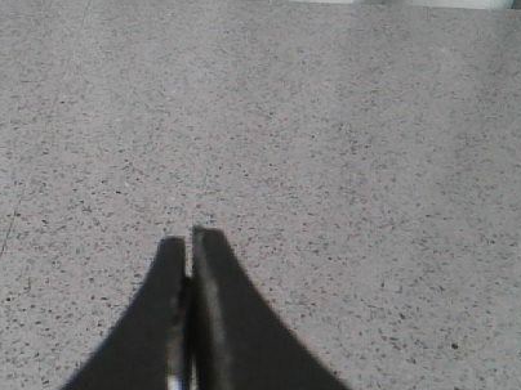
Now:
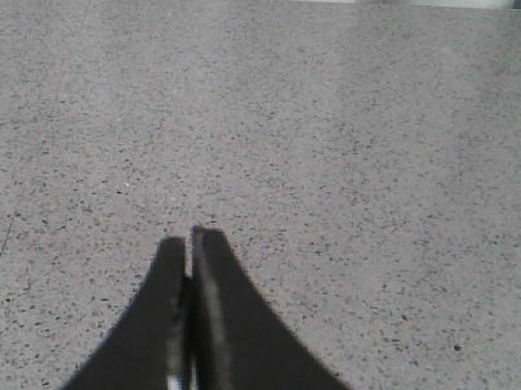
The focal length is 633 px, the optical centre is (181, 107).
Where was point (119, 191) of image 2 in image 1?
[118, 191]
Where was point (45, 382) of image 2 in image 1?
[46, 381]
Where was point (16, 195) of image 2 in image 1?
[16, 194]
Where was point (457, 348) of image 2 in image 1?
[454, 346]
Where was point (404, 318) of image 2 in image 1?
[402, 317]
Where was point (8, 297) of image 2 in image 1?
[8, 297]
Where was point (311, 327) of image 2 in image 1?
[310, 326]
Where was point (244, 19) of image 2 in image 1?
[243, 20]
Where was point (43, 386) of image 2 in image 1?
[43, 385]
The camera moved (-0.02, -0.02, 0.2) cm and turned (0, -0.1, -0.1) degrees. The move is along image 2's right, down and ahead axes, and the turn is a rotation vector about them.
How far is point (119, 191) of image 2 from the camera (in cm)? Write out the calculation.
Match in image 1: (118, 191)
Lens distortion: small
Corrected for the turn = (118, 191) rotated by (0, 0.1, 0.1) degrees = (119, 191)
Parallax in x = 119 - 119 = 0 px, too small to triangulate
Estimated depth: about 40.4 cm
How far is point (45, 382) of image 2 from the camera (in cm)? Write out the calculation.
Match in image 1: (46, 381)
Lens distortion: small
Corrected for the turn = (46, 381) rotated by (0, 0.1, 0.1) degrees = (47, 381)
Parallax in x = 47 - 45 = 2 px, too small to triangulate
Estimated depth: about 29.2 cm
